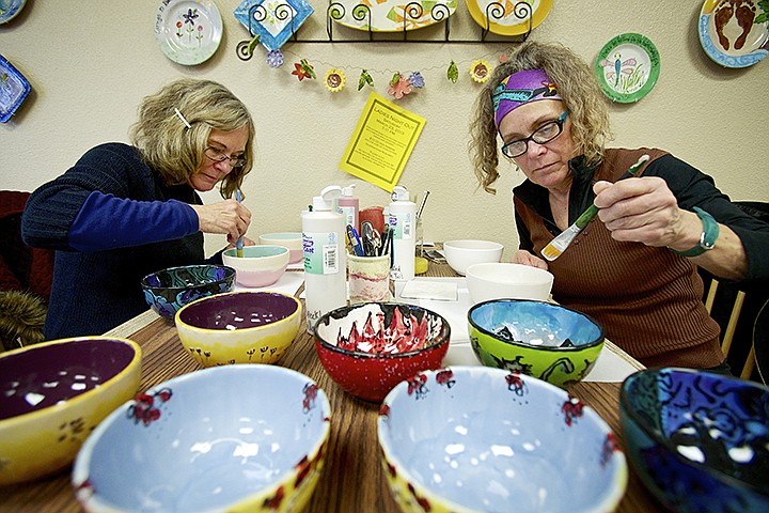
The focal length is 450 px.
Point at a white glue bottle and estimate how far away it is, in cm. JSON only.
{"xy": [324, 257], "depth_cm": 56.7}
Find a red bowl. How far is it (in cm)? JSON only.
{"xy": [379, 345], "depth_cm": 52.9}
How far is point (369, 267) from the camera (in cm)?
64.7
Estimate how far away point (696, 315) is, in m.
0.794
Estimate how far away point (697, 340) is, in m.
0.772
